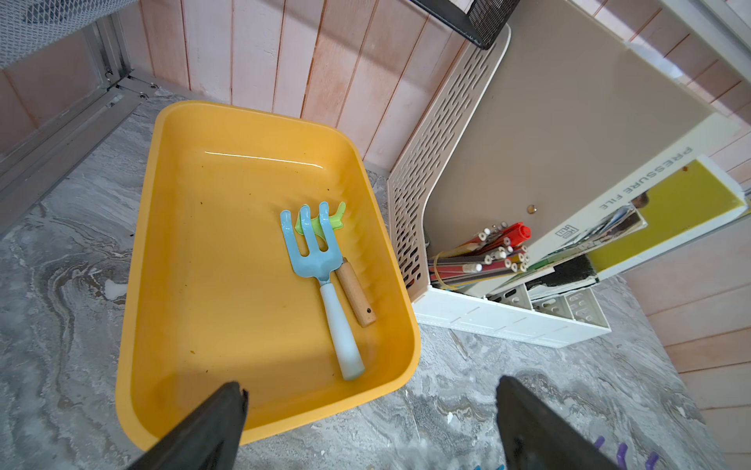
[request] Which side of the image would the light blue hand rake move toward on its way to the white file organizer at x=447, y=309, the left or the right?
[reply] right
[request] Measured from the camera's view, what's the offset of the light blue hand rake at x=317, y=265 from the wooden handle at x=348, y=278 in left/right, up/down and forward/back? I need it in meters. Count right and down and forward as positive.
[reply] [-0.039, -0.016, -0.002]
